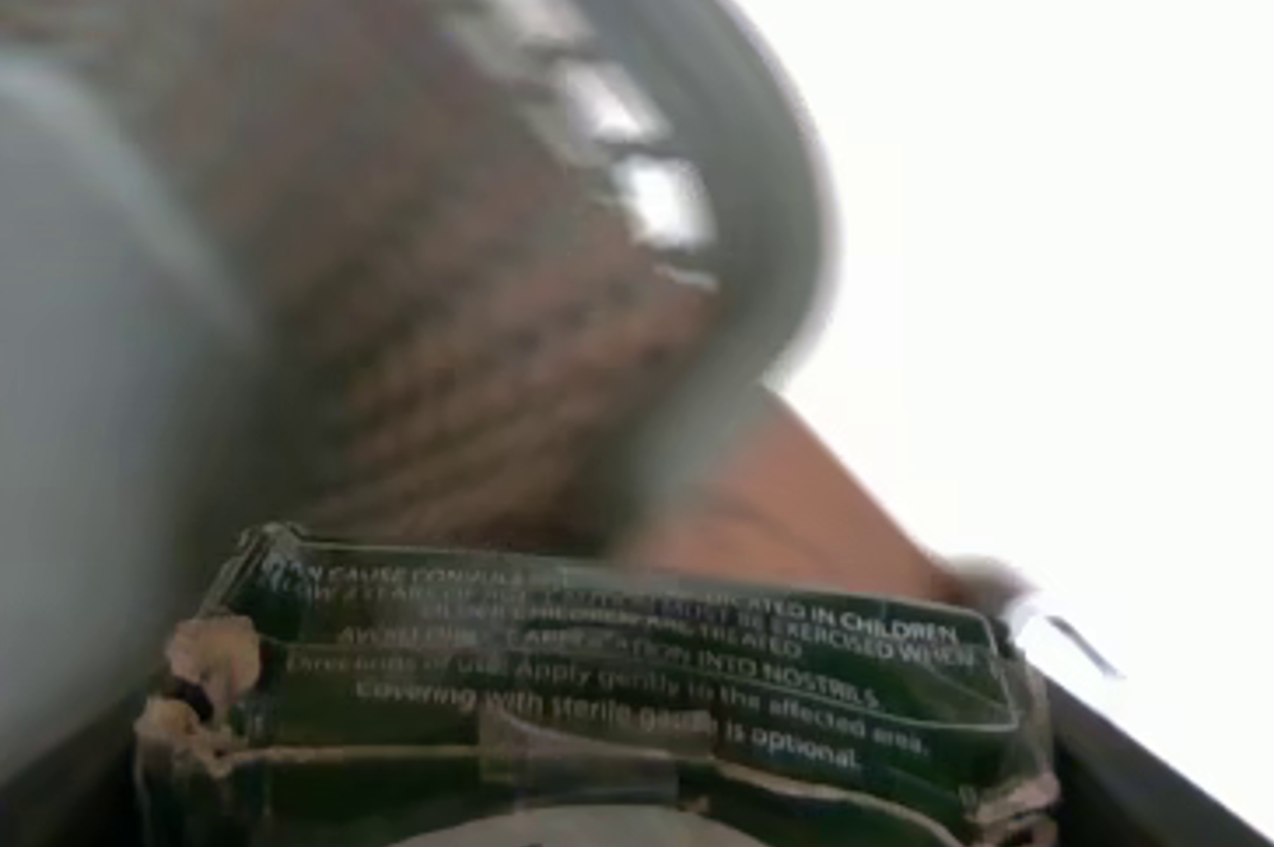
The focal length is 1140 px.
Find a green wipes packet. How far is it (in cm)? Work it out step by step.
Location: (523, 757)
Edges: (138, 740), (1048, 740)
Span in pixels = 1048 − 138 = 910 px
Real span ≈ 6.2 cm
Depth = focal length × real span ÷ span in pixels = 1140 × 6.2 ÷ 910 = 7.8 cm
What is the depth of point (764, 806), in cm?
7.1
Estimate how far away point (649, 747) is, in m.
0.072
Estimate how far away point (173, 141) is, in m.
0.477
